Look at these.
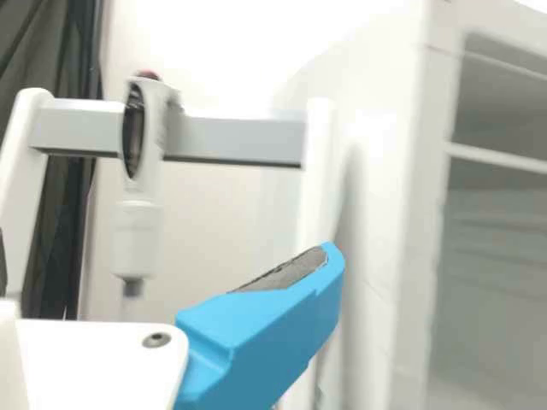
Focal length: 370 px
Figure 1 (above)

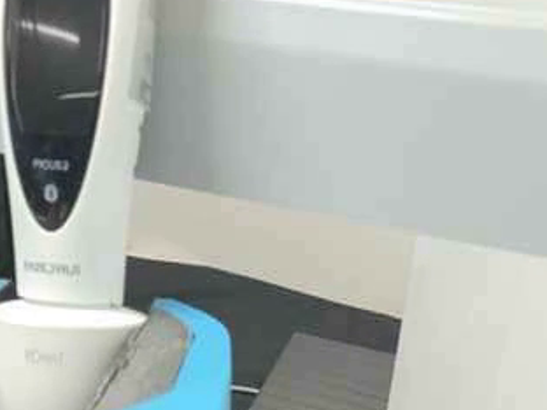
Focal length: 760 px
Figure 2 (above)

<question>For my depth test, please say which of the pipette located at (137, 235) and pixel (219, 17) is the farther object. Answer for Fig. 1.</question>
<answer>Pixel (219, 17) is the farther one.</answer>
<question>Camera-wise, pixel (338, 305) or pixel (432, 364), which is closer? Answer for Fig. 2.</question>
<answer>Pixel (432, 364), it seems.</answer>
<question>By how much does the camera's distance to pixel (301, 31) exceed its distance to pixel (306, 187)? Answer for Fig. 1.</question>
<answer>That's about 80.3 centimetres.</answer>
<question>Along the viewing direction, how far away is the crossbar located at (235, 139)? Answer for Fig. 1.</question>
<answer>Roughly 32.4 centimetres from the viewpoint.</answer>
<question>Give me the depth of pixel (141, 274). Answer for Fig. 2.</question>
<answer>Roughly 115.5 centimetres.</answer>
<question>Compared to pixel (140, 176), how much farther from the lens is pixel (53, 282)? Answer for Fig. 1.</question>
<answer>Around 82.9 centimetres deeper.</answer>
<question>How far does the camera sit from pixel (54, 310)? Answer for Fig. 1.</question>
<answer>112.0 centimetres from the camera.</answer>
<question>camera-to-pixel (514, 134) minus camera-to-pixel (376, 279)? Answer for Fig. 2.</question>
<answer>Around -90.4 centimetres, I think.</answer>
